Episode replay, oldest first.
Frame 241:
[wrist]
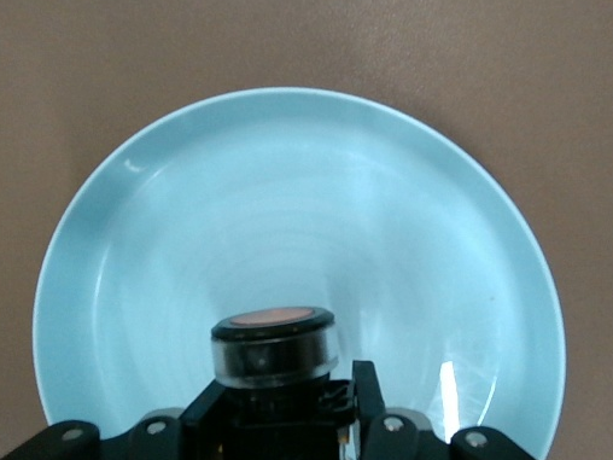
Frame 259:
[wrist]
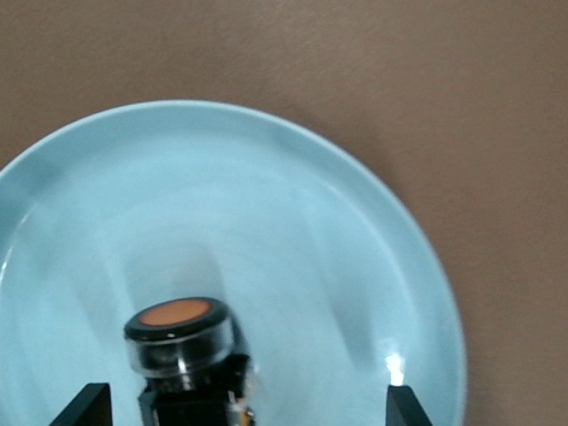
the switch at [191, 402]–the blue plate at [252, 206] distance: 7 centimeters
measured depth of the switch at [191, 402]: 15 centimeters
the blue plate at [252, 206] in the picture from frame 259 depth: 16 centimeters
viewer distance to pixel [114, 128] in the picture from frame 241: 18 centimeters
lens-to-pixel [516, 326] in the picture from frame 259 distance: 17 centimeters
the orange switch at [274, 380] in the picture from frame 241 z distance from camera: 12 centimeters
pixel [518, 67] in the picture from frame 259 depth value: 16 centimeters
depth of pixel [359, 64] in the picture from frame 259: 16 centimeters
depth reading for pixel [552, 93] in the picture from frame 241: 16 centimeters
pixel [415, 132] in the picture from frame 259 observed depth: 16 centimeters
